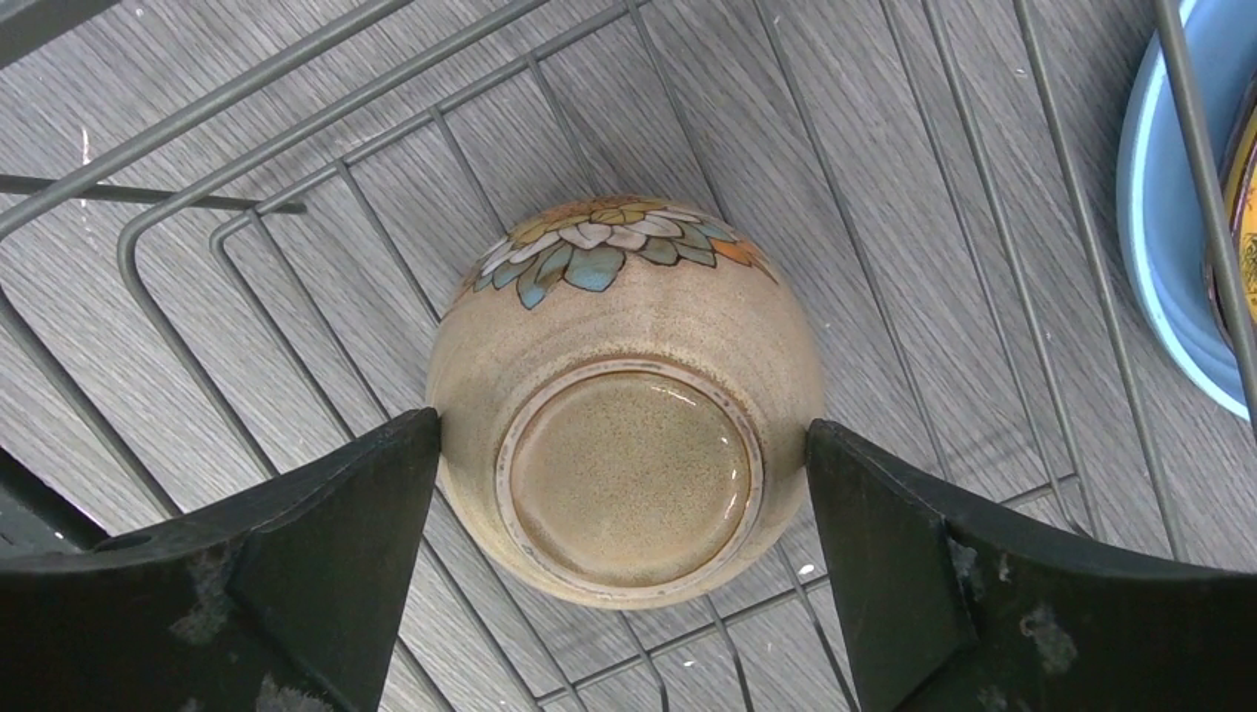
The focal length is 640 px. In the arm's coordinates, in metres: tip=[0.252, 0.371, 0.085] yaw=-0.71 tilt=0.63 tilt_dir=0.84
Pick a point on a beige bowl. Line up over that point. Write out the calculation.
Beige bowl: at (626, 389)
Going straight down, the gripper lands at: (618, 430)
Offset right in the picture ≈ 0.000 m
Offset up in the picture ≈ 0.015 m
Picture right, in the arm's axes = (cos(yaw), sin(yaw)) = (cos(-0.71), sin(-0.71)) = (0.758, -0.652)
Picture up, in the arm's axes = (-sin(yaw), cos(yaw)) = (0.652, 0.758)
Move = offset right * picture right + offset up * picture up = 0.000 * (0.758, -0.652) + 0.015 * (0.652, 0.758) = (0.010, 0.011) m
Target = tip + move = (0.252, 0.371) + (0.010, 0.011) = (0.262, 0.382) m
Distance to move = sqrt(0.010^2 + 0.011^2) = 0.015 m
Lined up before the move (within 0.02 m)? 0.015 < 0.02, so yes
